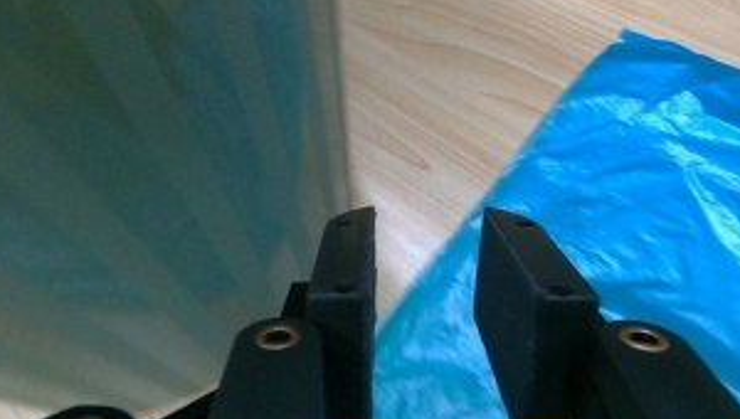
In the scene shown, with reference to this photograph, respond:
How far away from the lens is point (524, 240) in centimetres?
8.9

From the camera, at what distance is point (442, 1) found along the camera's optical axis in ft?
0.900

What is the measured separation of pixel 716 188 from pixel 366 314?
175mm

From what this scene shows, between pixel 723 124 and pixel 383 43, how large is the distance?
0.149 metres

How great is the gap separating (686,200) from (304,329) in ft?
0.573

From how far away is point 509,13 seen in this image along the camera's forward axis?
0.263 m

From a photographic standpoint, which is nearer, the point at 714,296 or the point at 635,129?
the point at 714,296

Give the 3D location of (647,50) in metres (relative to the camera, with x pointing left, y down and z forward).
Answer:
(-0.122, -0.070, 0.236)

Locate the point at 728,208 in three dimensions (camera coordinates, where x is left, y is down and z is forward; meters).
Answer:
(-0.127, 0.000, 0.188)

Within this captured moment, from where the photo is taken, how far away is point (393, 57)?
0.835 ft

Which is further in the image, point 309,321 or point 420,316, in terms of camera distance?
point 420,316

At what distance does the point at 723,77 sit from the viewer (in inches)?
8.73

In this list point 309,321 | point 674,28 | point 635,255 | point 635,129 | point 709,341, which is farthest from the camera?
point 674,28

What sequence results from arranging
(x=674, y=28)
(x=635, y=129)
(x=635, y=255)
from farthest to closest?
(x=674, y=28) → (x=635, y=129) → (x=635, y=255)

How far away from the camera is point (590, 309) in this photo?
0.235ft

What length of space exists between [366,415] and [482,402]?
96 mm

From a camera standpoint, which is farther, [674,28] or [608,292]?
[674,28]

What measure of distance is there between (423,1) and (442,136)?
3.63 inches

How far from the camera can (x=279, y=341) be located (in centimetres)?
7.0

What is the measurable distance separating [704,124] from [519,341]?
0.580 ft

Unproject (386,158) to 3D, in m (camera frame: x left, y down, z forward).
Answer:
(-0.007, -0.020, 0.220)

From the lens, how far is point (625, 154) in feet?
0.676

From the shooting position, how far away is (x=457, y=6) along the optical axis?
0.890 ft
